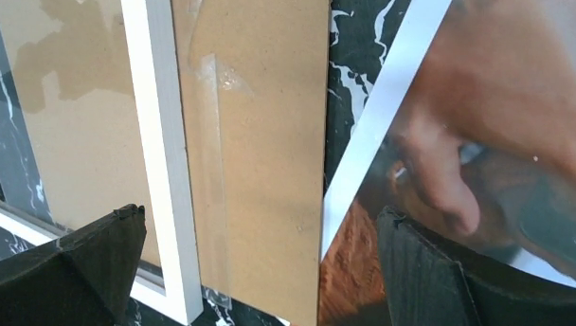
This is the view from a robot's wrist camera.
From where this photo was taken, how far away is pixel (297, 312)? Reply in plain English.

I'd estimate 0.292 metres.

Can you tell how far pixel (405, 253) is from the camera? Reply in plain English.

Its depth is about 0.115 metres.

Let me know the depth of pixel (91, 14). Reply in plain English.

It's about 0.283 metres away.

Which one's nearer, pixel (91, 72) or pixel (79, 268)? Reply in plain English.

It looks like pixel (79, 268) is nearer.

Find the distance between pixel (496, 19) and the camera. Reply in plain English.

I'd say 0.173 metres.

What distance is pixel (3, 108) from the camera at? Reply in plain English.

Its depth is about 0.399 metres.

